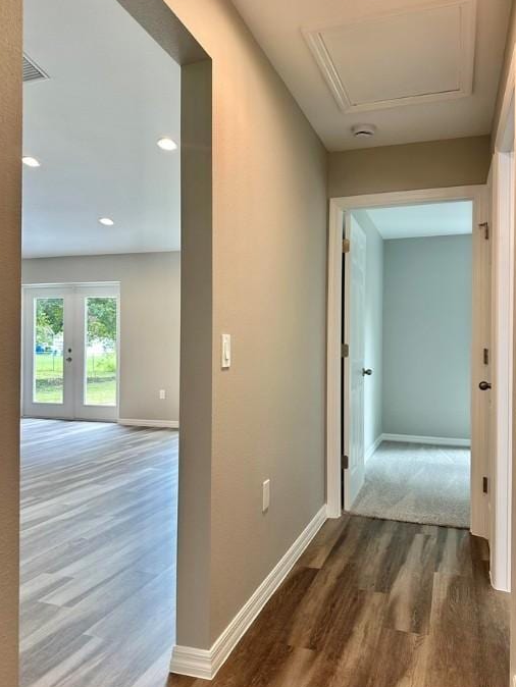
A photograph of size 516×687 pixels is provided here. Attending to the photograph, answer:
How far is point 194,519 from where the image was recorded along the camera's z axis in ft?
5.73

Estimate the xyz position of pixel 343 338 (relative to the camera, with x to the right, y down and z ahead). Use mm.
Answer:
(585, -32, 3521)

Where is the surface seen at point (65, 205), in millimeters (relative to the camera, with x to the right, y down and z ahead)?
(-1863, -1340, 4973)

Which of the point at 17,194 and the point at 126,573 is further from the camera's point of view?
the point at 126,573

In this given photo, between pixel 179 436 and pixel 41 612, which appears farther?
pixel 41 612

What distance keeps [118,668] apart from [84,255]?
653cm

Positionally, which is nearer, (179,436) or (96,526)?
(179,436)

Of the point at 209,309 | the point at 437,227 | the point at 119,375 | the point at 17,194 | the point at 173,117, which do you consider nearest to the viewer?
the point at 17,194

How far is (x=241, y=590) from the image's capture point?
2012mm

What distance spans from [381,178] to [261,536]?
232 centimetres

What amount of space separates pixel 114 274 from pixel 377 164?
16.2 ft

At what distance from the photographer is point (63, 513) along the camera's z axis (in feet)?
11.3

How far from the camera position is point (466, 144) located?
3.14 metres

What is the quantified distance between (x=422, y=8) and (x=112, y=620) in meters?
2.71

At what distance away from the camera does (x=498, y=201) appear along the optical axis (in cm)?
242

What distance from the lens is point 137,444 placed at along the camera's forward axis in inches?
232

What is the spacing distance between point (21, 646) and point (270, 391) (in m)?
1.38

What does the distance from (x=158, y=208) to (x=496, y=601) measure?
13.9ft

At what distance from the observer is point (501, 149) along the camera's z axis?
91.3 inches

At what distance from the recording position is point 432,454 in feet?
18.1

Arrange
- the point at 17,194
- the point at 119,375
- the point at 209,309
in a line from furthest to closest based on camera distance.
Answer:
the point at 119,375 → the point at 209,309 → the point at 17,194

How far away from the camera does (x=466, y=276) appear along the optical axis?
20.0ft

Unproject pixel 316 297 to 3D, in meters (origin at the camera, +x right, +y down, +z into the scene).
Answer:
(0.37, -0.29, 3.20)
